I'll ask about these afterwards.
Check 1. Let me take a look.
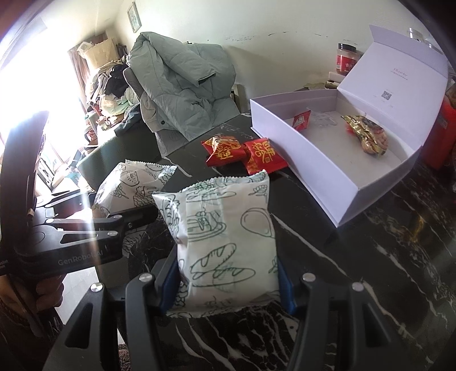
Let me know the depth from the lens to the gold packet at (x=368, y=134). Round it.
19 centimeters
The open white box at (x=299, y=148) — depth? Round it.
18 centimeters
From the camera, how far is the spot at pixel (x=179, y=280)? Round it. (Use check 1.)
9 centimeters
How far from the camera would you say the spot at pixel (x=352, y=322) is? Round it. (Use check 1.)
4 centimeters
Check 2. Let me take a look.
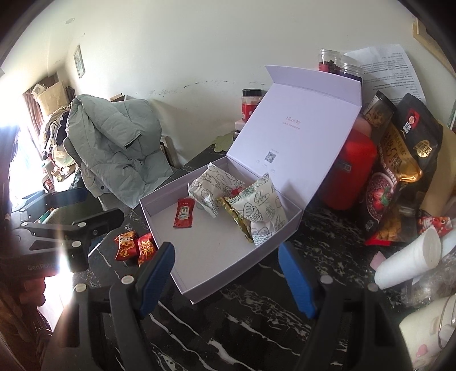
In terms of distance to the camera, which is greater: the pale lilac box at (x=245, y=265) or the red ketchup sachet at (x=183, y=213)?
The red ketchup sachet
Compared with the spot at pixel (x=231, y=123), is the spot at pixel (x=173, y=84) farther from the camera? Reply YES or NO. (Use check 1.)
YES
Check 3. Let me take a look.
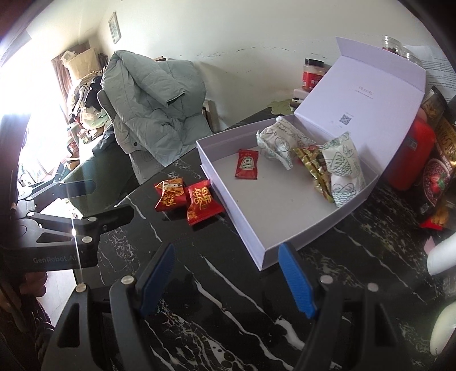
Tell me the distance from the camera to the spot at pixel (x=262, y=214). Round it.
25 centimeters
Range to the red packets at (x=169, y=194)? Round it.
26 centimeters
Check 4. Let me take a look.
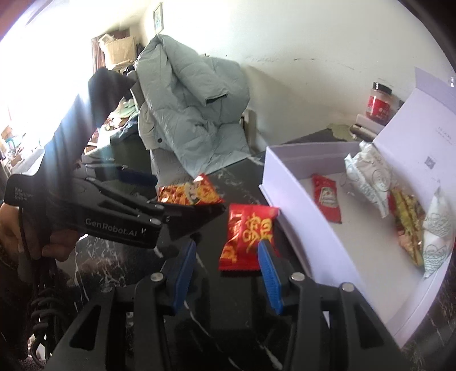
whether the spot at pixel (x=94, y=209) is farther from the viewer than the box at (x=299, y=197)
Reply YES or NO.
NO
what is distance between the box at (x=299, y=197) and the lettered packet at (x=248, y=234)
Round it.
5 centimeters
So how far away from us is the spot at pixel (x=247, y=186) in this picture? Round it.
23 centimeters
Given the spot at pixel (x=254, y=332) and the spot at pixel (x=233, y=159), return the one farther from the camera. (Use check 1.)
The spot at pixel (x=233, y=159)
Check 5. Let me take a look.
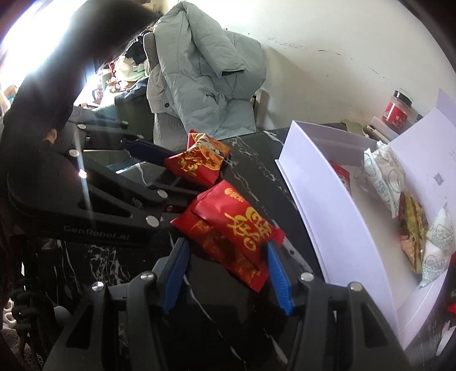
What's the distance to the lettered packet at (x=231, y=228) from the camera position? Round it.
11 centimeters
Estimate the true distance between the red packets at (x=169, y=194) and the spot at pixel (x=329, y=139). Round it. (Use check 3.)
30 centimeters
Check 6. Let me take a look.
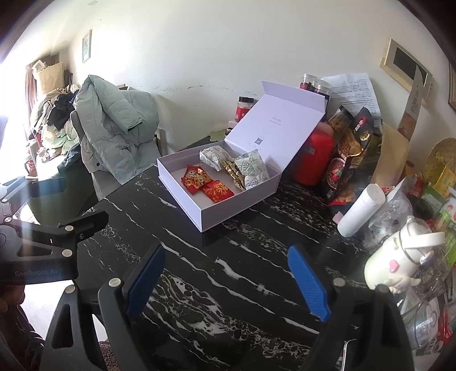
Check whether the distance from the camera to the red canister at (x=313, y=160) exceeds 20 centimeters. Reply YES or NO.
YES
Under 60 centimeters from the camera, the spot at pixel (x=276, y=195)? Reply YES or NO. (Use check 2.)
YES
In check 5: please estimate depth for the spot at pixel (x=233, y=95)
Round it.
66 centimeters
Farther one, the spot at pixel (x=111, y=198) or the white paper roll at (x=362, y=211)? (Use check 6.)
The spot at pixel (x=111, y=198)
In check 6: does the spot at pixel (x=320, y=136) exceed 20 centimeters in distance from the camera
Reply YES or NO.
YES
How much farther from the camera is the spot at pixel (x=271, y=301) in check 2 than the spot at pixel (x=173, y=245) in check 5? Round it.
10 centimeters
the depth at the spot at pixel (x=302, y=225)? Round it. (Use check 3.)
22 centimeters
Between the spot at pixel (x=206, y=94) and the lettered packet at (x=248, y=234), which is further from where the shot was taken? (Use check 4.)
The spot at pixel (x=206, y=94)
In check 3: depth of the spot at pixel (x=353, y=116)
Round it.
23 centimeters
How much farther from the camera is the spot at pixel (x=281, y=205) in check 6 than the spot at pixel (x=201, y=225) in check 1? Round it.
31 centimeters
